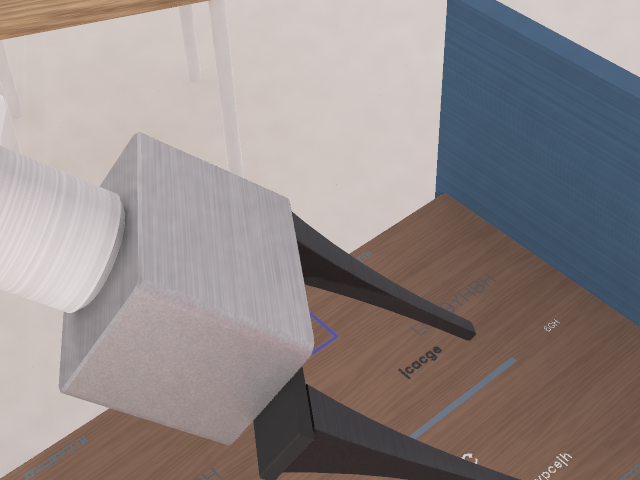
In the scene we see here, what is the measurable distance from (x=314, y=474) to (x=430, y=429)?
0.092 meters

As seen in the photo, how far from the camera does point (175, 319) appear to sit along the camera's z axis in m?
0.322

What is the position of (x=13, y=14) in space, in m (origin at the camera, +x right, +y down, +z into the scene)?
(-0.475, -0.350, 1.671)

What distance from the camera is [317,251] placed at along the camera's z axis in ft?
1.374

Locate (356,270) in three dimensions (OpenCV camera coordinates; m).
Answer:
(0.015, 0.012, 0.432)

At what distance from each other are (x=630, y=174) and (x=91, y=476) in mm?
439

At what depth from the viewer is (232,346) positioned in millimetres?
332

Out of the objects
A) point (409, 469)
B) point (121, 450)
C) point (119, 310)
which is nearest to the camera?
point (119, 310)

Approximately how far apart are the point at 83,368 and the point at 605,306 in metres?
0.610

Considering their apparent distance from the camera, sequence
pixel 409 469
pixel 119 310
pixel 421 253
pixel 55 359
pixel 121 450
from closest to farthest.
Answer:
pixel 119 310
pixel 409 469
pixel 121 450
pixel 421 253
pixel 55 359

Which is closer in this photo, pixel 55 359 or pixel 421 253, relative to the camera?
pixel 421 253

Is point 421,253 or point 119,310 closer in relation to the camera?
point 119,310

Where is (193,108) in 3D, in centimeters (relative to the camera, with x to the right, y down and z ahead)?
(-26.3, -27.3, 223.9)

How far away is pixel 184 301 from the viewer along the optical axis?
31.9cm

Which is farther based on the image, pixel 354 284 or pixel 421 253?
pixel 421 253

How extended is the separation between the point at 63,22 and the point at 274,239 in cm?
140.7

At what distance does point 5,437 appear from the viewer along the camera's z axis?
1.664 m

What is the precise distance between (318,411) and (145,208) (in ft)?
0.277

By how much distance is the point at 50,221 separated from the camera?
0.325m

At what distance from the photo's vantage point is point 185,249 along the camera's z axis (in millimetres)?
335

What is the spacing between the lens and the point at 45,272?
0.328 meters

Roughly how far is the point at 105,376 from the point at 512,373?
20.85 inches

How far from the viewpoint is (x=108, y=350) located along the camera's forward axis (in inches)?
12.85
